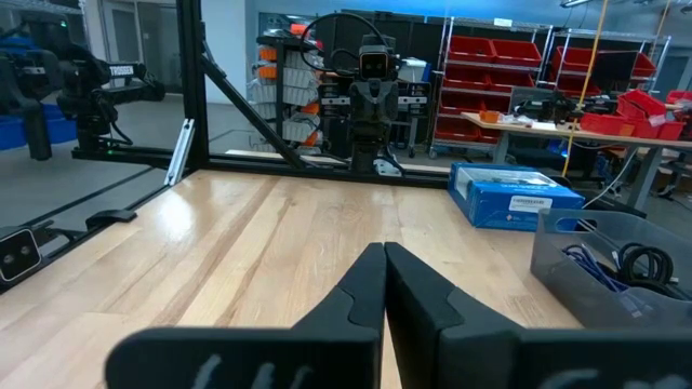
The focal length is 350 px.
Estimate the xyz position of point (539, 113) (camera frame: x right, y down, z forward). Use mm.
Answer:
(1427, -622, 2594)

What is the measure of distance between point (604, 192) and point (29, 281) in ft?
12.196

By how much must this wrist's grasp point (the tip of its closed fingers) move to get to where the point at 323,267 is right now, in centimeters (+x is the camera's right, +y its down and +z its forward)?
(-4.1, 6.8, 32.1)

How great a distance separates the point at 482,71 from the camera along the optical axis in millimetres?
3797

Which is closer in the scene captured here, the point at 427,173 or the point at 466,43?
the point at 427,173

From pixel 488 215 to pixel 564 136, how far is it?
86.57 inches

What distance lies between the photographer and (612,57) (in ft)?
10.037

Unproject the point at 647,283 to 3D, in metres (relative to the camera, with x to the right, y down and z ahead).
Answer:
(0.322, 0.094, 0.372)

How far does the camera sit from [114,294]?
34.9cm

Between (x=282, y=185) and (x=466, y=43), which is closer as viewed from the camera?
(x=282, y=185)

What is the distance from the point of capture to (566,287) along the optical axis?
1.270ft

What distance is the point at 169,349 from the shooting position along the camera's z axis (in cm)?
3.5

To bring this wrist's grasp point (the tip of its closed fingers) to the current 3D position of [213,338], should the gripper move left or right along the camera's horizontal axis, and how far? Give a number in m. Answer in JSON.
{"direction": "left", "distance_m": 0.024}

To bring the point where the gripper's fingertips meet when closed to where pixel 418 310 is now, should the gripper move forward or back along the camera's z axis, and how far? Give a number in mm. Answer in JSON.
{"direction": "back", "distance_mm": 42}

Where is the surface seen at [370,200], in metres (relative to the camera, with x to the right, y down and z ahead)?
(0.041, 0.007, 0.662)

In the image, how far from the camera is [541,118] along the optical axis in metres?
2.601

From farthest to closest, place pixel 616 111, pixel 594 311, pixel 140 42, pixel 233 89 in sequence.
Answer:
pixel 140 42
pixel 616 111
pixel 233 89
pixel 594 311

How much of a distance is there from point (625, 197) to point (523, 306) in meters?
3.662

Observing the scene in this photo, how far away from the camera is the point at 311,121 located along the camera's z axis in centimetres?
305.0

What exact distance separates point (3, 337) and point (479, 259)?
505 millimetres

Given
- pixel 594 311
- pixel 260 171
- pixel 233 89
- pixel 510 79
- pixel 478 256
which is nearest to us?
pixel 594 311

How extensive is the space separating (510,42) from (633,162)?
5.458ft

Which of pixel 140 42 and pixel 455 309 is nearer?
pixel 455 309

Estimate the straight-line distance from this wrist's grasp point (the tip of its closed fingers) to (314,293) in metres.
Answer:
0.288

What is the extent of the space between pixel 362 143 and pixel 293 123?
7.510 ft

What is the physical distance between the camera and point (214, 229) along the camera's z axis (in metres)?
0.498

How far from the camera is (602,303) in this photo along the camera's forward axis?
332mm
